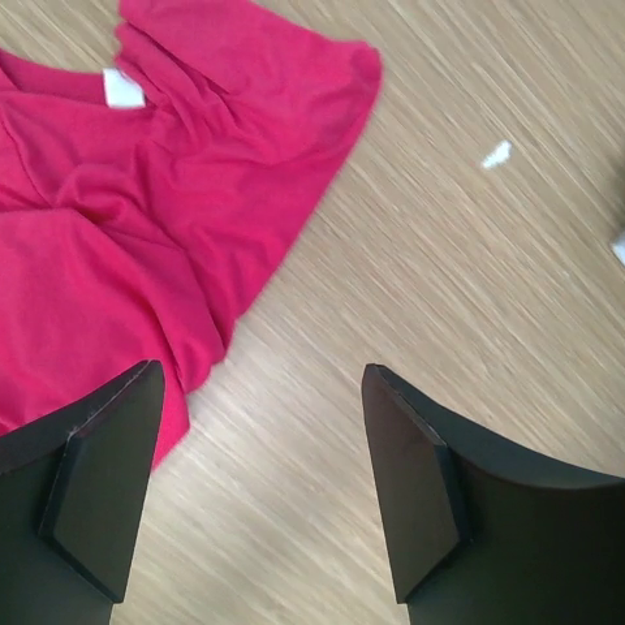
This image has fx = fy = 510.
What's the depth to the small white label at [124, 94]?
about 14.0 inches
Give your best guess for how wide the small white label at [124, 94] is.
about 1.0 inches
